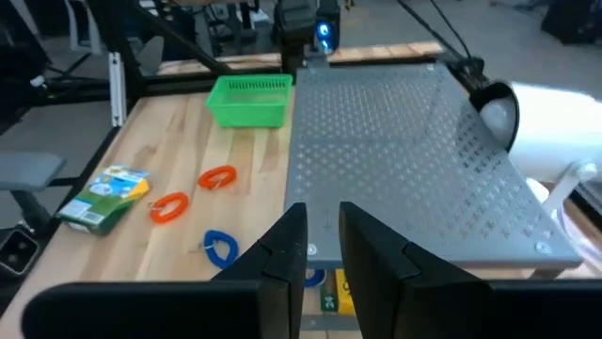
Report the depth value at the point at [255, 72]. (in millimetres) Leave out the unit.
721

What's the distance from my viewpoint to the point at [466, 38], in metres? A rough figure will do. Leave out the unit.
2.98

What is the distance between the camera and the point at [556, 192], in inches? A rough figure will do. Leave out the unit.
13

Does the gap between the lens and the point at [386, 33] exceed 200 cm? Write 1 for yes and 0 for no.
1

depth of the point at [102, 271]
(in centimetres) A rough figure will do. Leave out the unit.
37

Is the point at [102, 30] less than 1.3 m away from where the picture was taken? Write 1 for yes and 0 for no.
1

